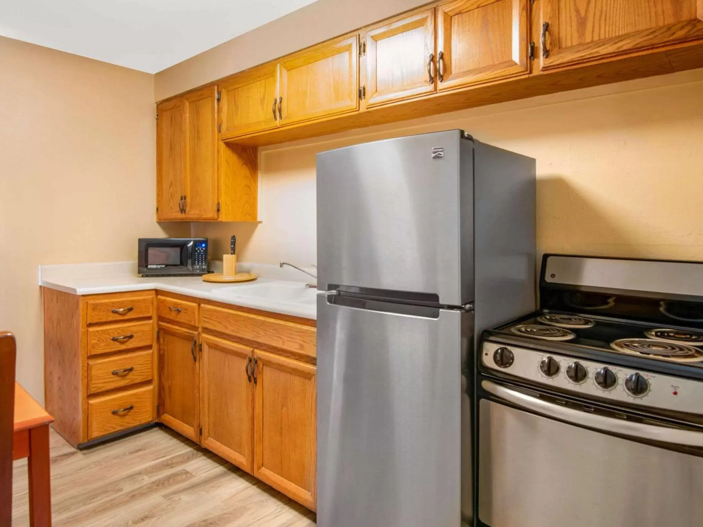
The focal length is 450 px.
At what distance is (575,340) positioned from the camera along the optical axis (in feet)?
4.23

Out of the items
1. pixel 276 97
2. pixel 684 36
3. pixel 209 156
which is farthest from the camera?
pixel 209 156

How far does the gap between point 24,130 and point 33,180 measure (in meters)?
0.30

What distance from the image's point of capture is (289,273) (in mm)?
2820

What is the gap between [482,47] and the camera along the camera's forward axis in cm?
166

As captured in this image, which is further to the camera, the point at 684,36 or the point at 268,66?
the point at 268,66

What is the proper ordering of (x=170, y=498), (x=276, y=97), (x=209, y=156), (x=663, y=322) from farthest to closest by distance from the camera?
(x=209, y=156), (x=276, y=97), (x=170, y=498), (x=663, y=322)

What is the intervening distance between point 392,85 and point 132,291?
1.83m

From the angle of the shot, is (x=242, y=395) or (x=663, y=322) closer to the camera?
(x=663, y=322)

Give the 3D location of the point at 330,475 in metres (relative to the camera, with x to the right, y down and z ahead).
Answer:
(-0.08, 0.78, 1.67)

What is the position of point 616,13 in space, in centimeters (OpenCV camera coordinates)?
(81, -76, 138)

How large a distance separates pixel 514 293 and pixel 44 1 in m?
2.61

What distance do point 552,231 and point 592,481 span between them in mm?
969

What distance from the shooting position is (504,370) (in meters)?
1.29

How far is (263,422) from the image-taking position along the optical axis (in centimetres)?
202

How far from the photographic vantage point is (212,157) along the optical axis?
9.32 ft

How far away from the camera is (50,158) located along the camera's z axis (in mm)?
2843

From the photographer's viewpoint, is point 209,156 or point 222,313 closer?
point 222,313

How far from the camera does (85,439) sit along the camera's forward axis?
245 cm

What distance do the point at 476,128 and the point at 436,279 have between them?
0.95 m

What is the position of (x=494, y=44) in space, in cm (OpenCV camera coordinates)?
(51, -79, 162)

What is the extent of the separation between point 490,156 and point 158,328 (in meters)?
2.14

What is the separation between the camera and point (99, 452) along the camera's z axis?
8.02 ft
